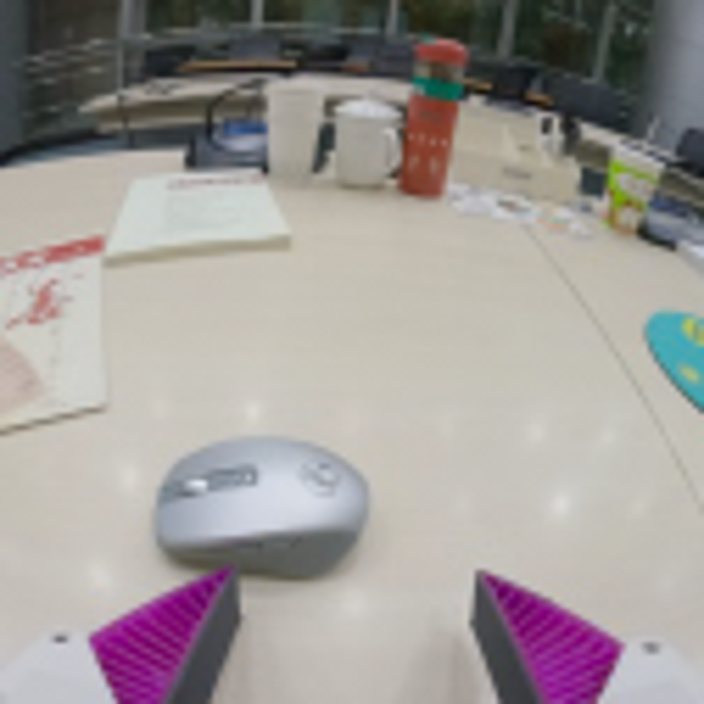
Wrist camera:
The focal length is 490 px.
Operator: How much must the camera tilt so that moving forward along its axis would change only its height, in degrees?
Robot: 53
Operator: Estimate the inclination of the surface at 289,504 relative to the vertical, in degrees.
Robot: 80
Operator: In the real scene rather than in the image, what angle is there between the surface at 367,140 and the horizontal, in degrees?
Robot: 84
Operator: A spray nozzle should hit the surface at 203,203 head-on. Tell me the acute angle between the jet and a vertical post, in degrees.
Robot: 0
